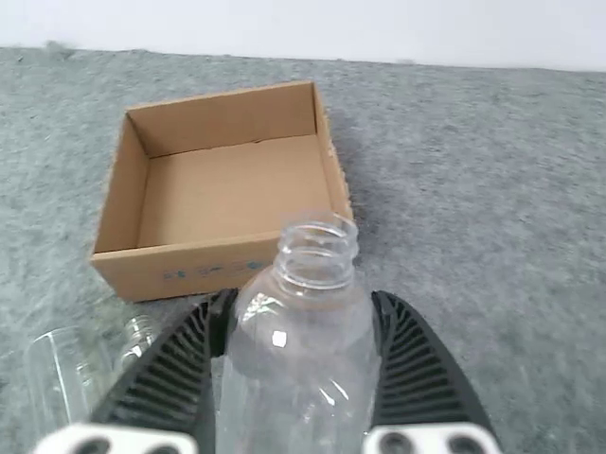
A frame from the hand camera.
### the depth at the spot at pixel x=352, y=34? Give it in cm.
I'd say 46.2 centimeters.

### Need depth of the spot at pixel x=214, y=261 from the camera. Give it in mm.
Around 269 millimeters.

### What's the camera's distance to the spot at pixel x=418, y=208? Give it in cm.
Maybe 31.8 centimeters.

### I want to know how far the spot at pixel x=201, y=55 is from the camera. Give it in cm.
Somewhere near 51.3 centimeters.

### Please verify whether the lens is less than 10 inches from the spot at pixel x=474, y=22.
No.

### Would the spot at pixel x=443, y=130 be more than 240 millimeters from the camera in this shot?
Yes.

